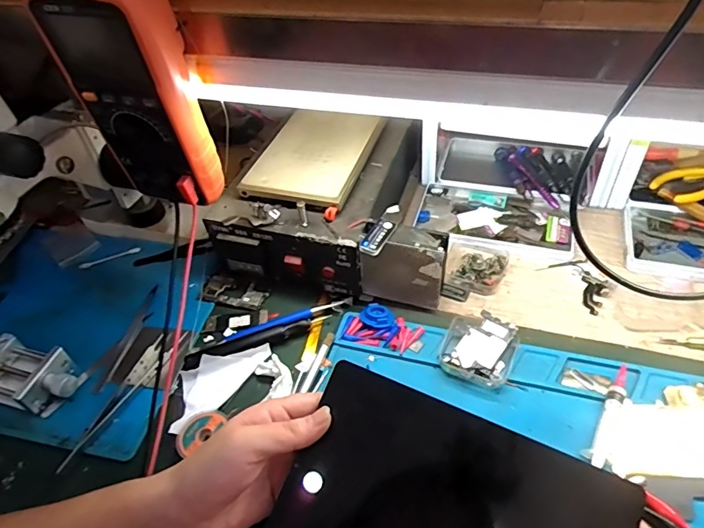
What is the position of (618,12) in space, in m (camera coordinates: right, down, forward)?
(0.143, -0.135, 0.259)

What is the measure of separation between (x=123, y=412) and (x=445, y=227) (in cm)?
39.5

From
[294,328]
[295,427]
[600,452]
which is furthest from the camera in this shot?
[294,328]

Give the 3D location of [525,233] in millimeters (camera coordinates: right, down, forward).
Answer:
(200, -35, 552)

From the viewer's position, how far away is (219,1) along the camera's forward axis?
31.8cm

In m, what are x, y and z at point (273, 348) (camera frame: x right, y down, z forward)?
(-0.077, 0.084, 0.473)

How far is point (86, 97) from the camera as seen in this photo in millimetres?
357

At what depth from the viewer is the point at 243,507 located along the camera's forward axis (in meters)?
0.330

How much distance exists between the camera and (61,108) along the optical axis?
0.490 m

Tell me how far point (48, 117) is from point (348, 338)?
1.244 ft

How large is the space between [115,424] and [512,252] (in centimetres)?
43.6

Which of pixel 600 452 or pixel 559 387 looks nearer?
pixel 600 452

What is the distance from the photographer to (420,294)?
474 mm

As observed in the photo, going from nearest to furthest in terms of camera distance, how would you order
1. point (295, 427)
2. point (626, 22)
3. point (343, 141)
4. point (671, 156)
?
1. point (626, 22)
2. point (295, 427)
3. point (343, 141)
4. point (671, 156)

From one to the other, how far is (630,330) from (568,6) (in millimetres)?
319

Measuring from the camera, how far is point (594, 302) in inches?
19.06

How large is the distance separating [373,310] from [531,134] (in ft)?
0.954

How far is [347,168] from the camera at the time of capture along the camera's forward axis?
501 millimetres

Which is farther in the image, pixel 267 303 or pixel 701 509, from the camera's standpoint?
pixel 267 303

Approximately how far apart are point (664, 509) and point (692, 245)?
0.304m

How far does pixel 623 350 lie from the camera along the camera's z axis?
1.448ft

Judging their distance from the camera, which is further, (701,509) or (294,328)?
(294,328)

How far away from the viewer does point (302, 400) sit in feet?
1.141
